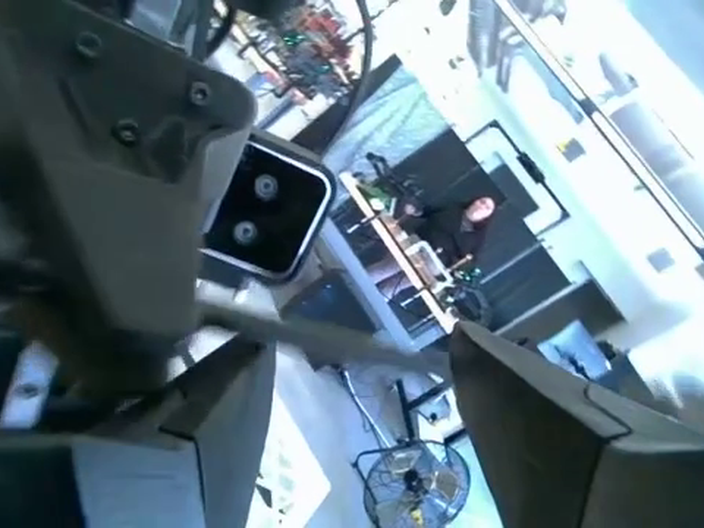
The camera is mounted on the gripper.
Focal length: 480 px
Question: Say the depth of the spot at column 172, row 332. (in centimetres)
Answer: 9 cm

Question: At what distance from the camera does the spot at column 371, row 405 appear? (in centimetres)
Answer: 324 cm

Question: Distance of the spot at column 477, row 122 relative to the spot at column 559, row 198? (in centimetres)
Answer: 91 cm

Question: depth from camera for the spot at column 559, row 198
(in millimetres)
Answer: 3868 mm

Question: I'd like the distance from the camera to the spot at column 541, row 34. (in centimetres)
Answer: 387 cm

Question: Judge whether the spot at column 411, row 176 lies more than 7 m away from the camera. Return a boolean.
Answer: false

